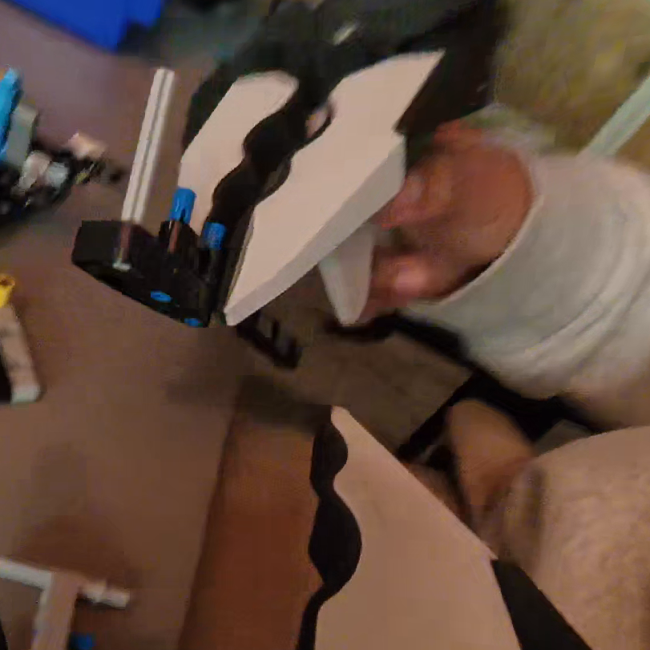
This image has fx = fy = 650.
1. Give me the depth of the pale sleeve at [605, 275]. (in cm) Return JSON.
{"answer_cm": 32.4}
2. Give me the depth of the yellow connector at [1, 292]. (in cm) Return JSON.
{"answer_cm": 21.6}
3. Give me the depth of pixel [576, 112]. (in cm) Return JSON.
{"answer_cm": 453.5}
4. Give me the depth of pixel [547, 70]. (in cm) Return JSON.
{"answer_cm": 467.0}
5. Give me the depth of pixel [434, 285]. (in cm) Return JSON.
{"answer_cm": 29.8}
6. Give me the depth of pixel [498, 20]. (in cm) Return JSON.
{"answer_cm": 22.6}
